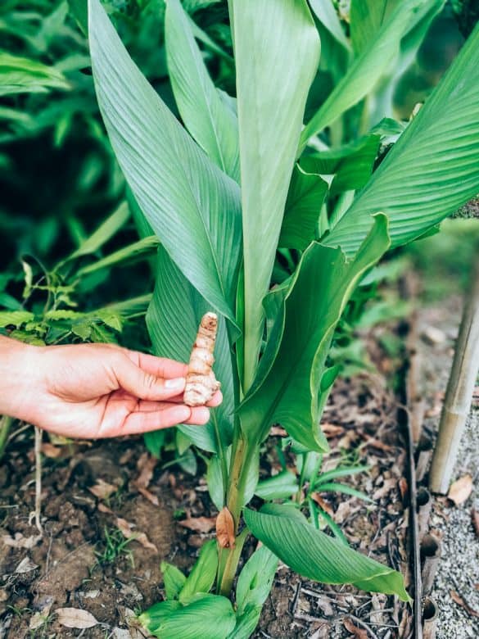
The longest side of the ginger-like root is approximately 0.085 m.
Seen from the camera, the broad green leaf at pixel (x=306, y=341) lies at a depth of 0.770 m.
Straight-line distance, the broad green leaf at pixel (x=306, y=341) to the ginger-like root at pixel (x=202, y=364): 0.109 m.
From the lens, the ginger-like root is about 0.827 m away.
